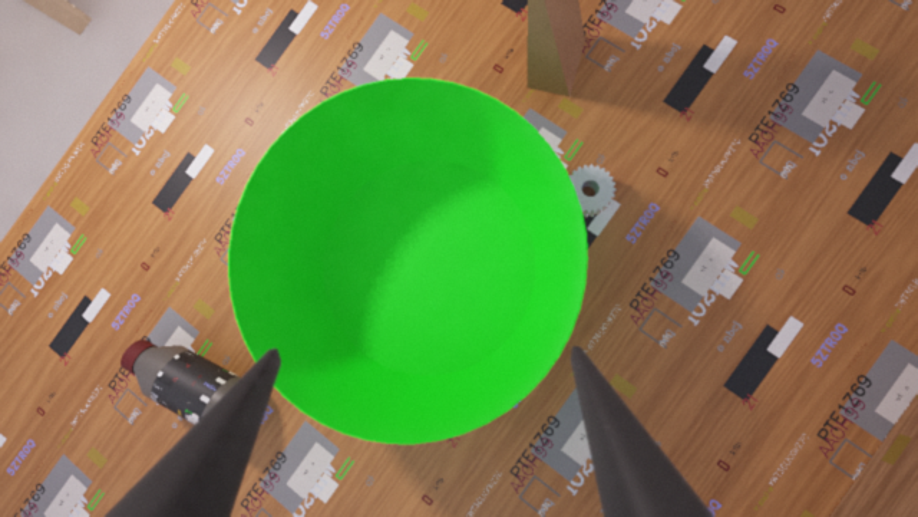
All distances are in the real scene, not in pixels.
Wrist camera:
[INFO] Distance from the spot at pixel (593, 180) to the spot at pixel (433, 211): 14.2 cm
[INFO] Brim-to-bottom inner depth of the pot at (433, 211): 9.9 cm
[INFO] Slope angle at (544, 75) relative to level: 90°
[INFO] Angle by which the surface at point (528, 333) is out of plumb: 28°
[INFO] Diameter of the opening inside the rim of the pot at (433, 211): 25.7 cm
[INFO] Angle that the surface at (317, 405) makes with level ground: 84°
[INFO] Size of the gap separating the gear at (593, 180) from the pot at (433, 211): 2.6 cm
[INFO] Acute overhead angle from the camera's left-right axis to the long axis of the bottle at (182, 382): 25°
